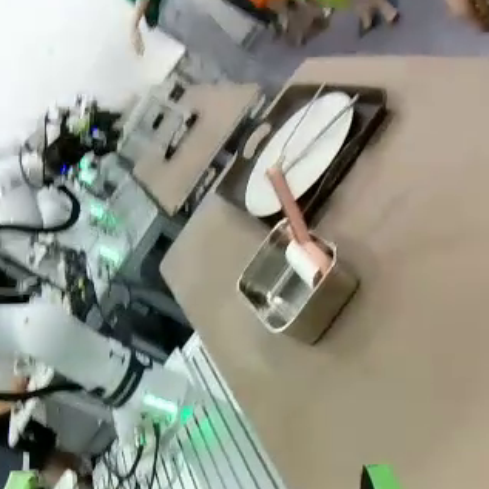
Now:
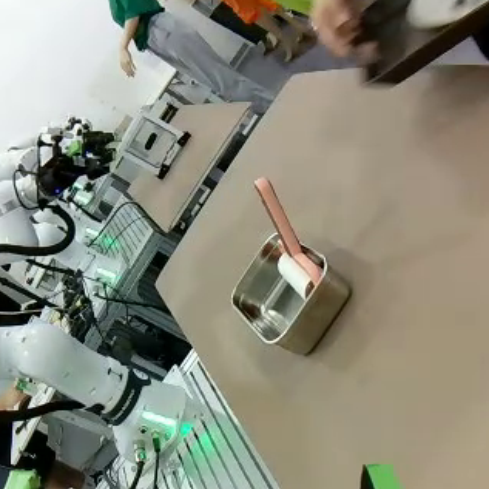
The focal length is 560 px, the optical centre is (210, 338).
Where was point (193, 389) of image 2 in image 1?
[195, 374]
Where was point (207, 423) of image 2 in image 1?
[208, 409]
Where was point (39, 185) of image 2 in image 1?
[45, 163]
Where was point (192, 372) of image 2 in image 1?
[194, 357]
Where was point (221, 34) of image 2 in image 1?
[232, 16]
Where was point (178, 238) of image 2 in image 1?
[183, 221]
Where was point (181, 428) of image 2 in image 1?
[181, 413]
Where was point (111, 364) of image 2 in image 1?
[113, 347]
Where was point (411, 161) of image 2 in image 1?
[423, 152]
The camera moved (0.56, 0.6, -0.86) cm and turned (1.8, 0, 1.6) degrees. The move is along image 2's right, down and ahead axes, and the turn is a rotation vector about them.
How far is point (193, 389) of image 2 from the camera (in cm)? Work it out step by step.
In image 1: (195, 374)
Lens distortion: small
With the camera's turn undone = (195, 374) rotated by (-1.8, 0, -1.6) degrees = (196, 392)
Shift in x = 196 - 193 = 3 px, too small to triangulate
Depth ~ 121.2 cm
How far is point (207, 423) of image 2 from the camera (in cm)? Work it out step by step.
In image 1: (208, 409)
Lens distortion: small
With the camera's turn undone = (208, 409) rotated by (-1.8, 0, -1.6) degrees = (210, 427)
Shift in y = 427 - 423 = 4 px, too small to triangulate
Depth ~ 110.9 cm
